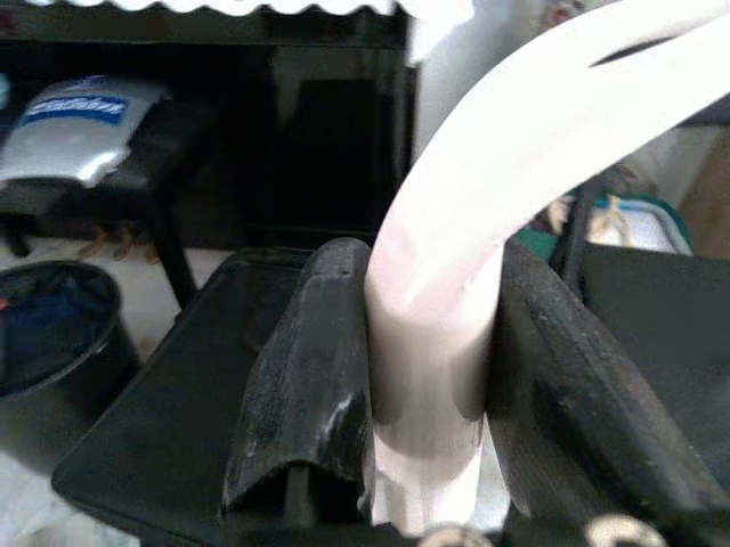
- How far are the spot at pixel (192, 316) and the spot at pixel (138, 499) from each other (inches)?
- The spot at pixel (138, 499) lies at a distance from the spot at pixel (192, 316) of about 11.8 inches.
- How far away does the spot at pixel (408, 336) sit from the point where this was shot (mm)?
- The camera sees the spot at pixel (408, 336) at a depth of 66 millimetres.
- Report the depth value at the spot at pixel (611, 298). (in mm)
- The estimated depth of the spot at pixel (611, 298) from the camera is 569 millimetres.
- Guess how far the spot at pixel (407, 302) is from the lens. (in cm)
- The spot at pixel (407, 302) appears at a camera distance of 6.3 centimetres.
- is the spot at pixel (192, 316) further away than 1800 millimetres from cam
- No
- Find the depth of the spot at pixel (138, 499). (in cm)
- The spot at pixel (138, 499) sits 53.5 centimetres from the camera.
